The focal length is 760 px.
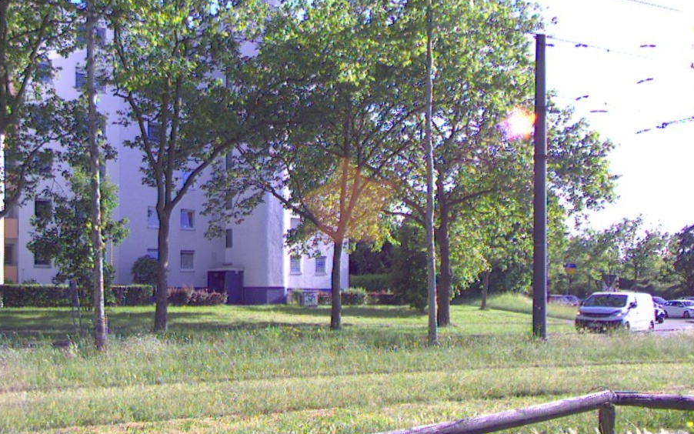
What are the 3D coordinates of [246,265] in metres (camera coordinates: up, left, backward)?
(-3.16, 6.89, -51.61)

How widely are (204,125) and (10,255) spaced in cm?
2112

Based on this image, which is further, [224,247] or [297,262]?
[297,262]

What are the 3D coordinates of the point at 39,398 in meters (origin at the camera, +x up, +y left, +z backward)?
(-1.93, 3.39, -7.87)

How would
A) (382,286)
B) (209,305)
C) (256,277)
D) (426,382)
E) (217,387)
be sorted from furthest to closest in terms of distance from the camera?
(382,286), (256,277), (209,305), (426,382), (217,387)

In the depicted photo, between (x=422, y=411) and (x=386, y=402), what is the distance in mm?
546

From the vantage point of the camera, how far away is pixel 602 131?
34815 millimetres

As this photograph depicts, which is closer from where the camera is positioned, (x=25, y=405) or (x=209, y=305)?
(x=25, y=405)

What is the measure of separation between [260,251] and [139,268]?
8.79 metres

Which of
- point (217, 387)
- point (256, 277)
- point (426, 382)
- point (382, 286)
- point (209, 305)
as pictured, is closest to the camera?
point (217, 387)

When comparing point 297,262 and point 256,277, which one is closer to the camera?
point 256,277

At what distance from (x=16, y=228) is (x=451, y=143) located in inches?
1040

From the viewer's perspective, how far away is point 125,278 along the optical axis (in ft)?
141

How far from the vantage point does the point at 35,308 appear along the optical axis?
3140 centimetres

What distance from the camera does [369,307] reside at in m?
46.1

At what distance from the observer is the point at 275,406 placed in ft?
27.8

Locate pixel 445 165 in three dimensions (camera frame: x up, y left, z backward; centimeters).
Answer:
(196, -392, -3301)

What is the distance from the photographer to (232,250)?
5288cm

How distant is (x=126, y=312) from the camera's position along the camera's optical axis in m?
32.9

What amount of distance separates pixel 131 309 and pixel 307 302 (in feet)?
45.9

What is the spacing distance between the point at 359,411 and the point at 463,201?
32.5m

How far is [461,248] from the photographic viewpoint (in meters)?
43.7

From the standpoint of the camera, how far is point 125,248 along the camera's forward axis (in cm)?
4847
